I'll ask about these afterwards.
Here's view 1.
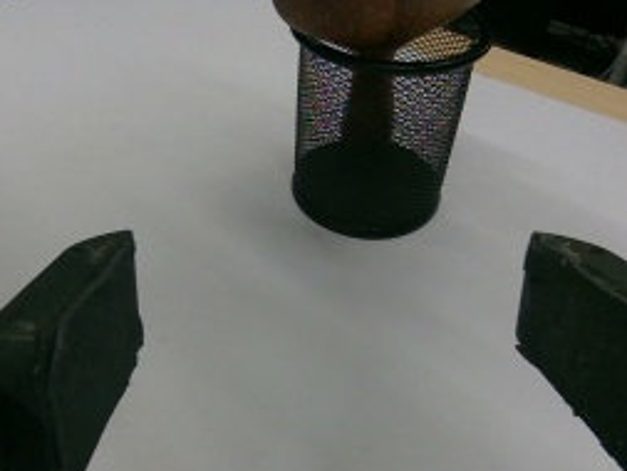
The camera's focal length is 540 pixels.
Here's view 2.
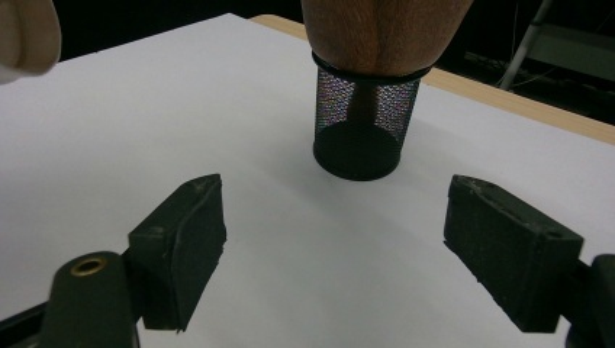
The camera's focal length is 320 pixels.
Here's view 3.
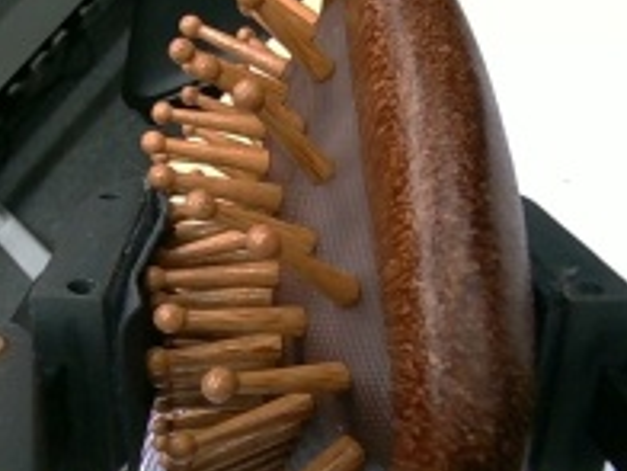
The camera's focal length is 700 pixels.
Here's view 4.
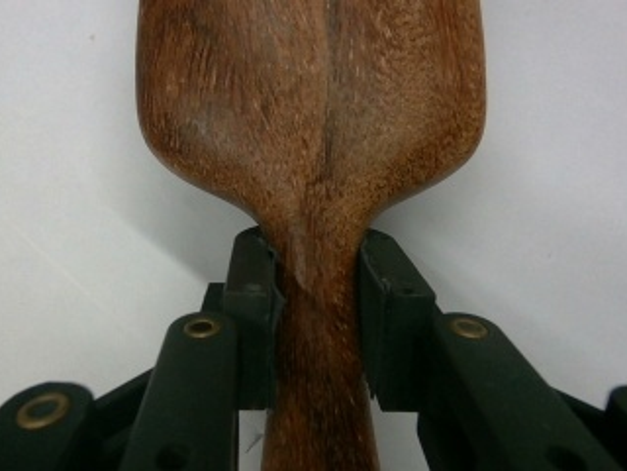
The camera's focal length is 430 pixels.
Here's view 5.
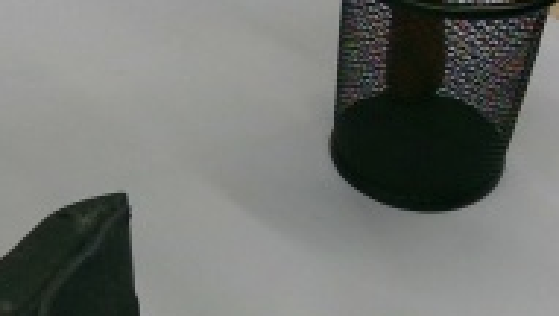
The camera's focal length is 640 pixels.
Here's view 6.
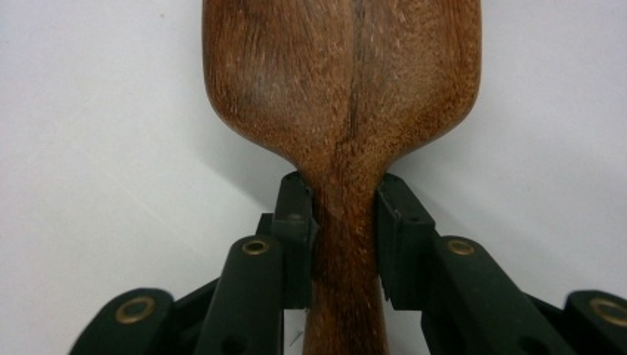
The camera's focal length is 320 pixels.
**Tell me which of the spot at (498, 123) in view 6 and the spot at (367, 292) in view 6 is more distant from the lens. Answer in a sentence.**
Of the two, the spot at (498, 123) in view 6 and the spot at (367, 292) in view 6, the farther is the spot at (498, 123) in view 6.

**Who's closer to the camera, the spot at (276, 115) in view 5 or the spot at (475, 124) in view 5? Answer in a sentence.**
Between the spot at (276, 115) in view 5 and the spot at (475, 124) in view 5, the one that comes first in depth is the spot at (475, 124) in view 5.

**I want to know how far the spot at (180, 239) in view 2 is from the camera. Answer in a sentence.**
The range from the camera to the spot at (180, 239) in view 2 is 69 millimetres.

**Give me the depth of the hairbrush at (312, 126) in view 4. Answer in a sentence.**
The distance from the camera to the hairbrush at (312, 126) in view 4 is 75 millimetres.

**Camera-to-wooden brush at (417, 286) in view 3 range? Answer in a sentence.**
The estimated depth of the wooden brush at (417, 286) in view 3 from the camera is 68 millimetres.

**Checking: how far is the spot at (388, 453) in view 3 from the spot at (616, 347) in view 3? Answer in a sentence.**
The segment joining the spot at (388, 453) in view 3 and the spot at (616, 347) in view 3 has a length of 31 millimetres.

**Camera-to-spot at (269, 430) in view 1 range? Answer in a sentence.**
The spot at (269, 430) in view 1 lies at roughly 204 millimetres from the camera.

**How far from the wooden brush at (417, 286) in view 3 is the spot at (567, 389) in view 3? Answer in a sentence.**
The 3D distance between the spot at (567, 389) in view 3 and the wooden brush at (417, 286) in view 3 comes to 30 millimetres.

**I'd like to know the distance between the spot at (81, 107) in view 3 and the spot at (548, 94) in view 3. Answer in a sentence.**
The distance of the spot at (81, 107) in view 3 from the spot at (548, 94) in view 3 is about 1656 millimetres.

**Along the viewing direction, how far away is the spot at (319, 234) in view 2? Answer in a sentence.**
From the look of it, the spot at (319, 234) in view 2 is 235 millimetres from the camera.

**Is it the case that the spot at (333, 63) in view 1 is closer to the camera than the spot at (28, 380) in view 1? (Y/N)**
N.

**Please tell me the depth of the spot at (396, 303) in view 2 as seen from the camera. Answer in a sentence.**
The camera sees the spot at (396, 303) in view 2 at a depth of 198 millimetres.

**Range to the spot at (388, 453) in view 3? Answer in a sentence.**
The distance from the camera to the spot at (388, 453) in view 3 is 73 millimetres.

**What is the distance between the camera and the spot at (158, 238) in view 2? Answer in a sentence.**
The z-distance from the camera to the spot at (158, 238) in view 2 is 64 millimetres.

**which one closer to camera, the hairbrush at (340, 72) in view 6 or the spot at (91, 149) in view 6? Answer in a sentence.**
Comparing how far the hairbrush at (340, 72) in view 6 and the spot at (91, 149) in view 6 are from the camera, the nearer is the hairbrush at (340, 72) in view 6.

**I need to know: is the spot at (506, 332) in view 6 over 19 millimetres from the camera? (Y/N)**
Y.

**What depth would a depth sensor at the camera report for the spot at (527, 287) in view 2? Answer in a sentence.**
The spot at (527, 287) in view 2 lies at roughly 67 millimetres from the camera.

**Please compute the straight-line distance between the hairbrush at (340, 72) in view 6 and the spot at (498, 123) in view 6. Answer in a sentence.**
The 3D distance between the hairbrush at (340, 72) in view 6 and the spot at (498, 123) in view 6 comes to 77 millimetres.

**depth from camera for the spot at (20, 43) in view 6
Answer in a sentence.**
The spot at (20, 43) in view 6 has a depth from the camera of 133 millimetres.

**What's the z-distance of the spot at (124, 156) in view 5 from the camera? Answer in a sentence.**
The camera's distance to the spot at (124, 156) in view 5 comes out to 302 millimetres.

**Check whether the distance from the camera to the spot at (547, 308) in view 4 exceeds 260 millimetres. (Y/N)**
N.

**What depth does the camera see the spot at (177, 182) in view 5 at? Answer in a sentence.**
The depth of the spot at (177, 182) in view 5 is 288 millimetres.

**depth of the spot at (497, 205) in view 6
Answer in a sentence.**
The z-distance from the camera to the spot at (497, 205) in view 6 is 113 millimetres.

